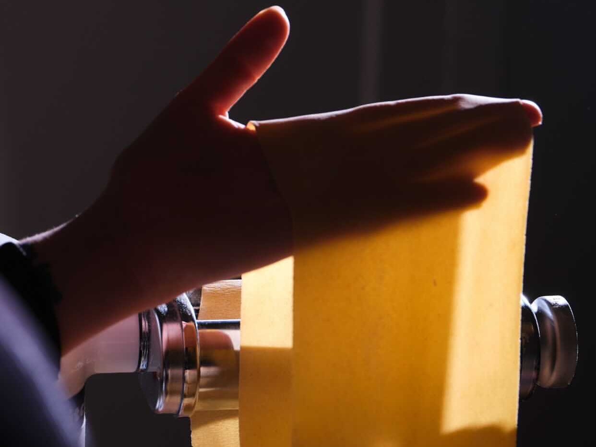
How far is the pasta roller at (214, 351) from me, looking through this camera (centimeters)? Somewhere near 42.4 cm.
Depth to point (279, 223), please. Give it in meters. Estimated at 0.375 m.
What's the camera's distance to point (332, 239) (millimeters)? 358 mm or so.
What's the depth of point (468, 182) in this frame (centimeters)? Its depth is about 37.0 cm.
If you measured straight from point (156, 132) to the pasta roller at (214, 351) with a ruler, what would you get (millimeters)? It comes to 106 mm.
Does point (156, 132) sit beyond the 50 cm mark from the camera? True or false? False
